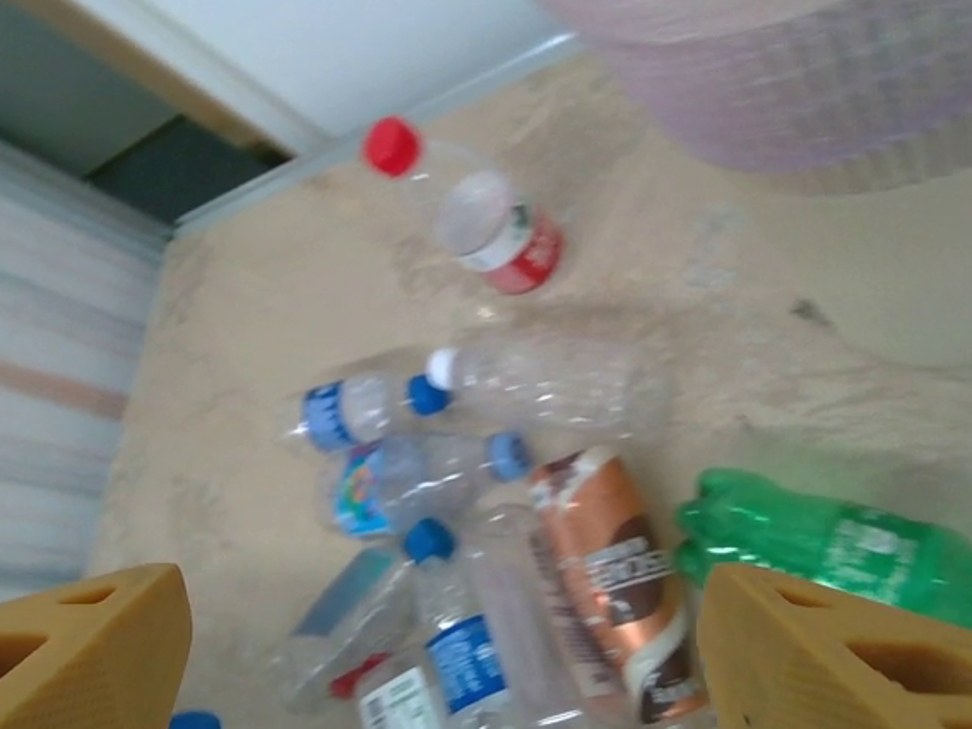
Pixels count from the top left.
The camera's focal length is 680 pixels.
Suppose the blue cap seen at column 430, row 539 leans over sideways onto the green Sprite bottle seen at column 863, row 551. Which side of the blue cap seen at column 430, row 539 should be propped, right or left, camera's view?

right

If the lens is focused on the green Sprite bottle seen at column 863, row 551, should I tell the photographer to turn the focus nearer or farther to sharpen the blue cap seen at column 430, row 539?

farther

If the two were slid sideways, each keeping its distance from the camera, until they overlapped in the picture, which of the green Sprite bottle seen at column 863, row 551 or the blue cap seen at column 430, row 539 would be on top?

the green Sprite bottle

Which way should the wrist camera pan, right or left, to bring the green Sprite bottle seen at column 863, row 551 to the middle of the image?

right

